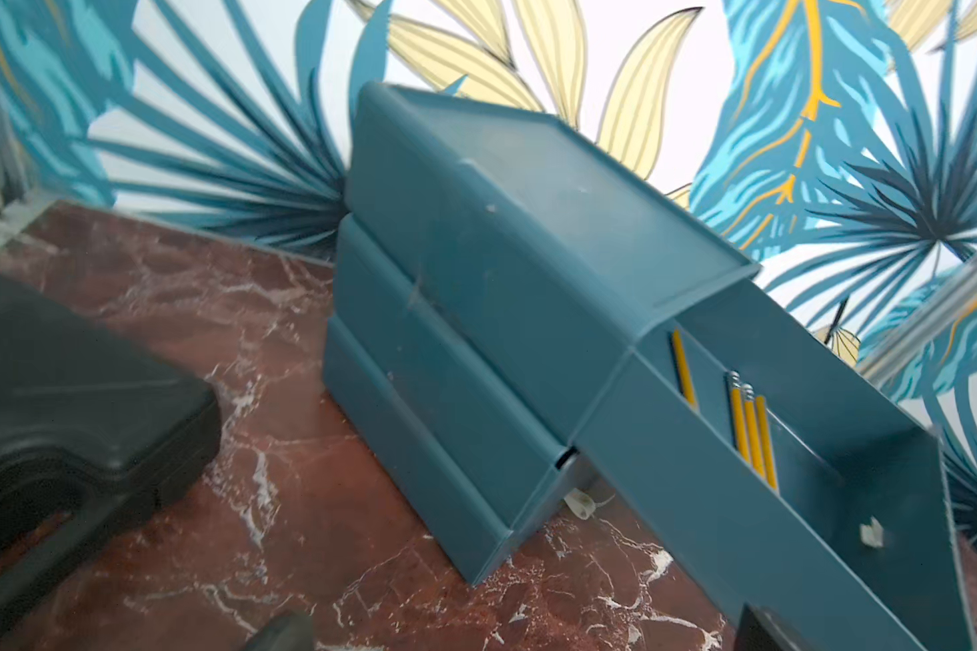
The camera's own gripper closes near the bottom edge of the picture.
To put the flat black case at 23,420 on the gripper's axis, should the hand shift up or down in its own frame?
It's down in the gripper's frame.
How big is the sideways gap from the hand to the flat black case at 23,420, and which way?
I'd say 24.2 centimeters left.
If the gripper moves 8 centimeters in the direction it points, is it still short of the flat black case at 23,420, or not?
yes
